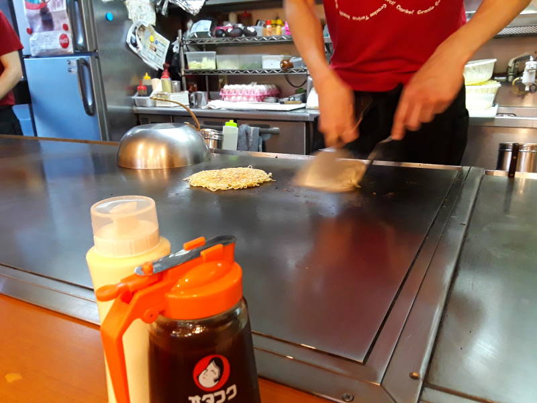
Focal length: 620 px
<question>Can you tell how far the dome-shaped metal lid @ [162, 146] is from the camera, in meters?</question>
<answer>1.8</answer>
